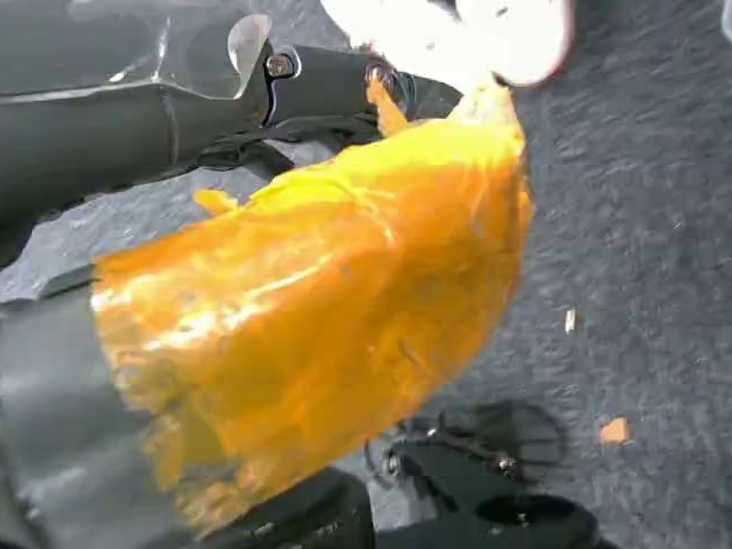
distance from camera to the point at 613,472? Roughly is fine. 0.56 meters.
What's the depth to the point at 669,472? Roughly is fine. 0.54 meters.
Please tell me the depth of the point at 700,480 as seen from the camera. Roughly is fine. 0.53 meters.
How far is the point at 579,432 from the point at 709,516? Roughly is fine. 0.14 meters.
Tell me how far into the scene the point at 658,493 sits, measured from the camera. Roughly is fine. 0.54 meters.
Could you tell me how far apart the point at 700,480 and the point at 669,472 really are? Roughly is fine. 0.03 meters.
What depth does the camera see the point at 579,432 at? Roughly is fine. 0.57 meters.
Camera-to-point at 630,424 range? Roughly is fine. 0.56 meters.
